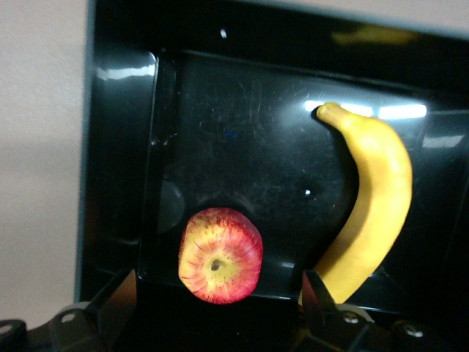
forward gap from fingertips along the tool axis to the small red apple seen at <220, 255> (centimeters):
4.2
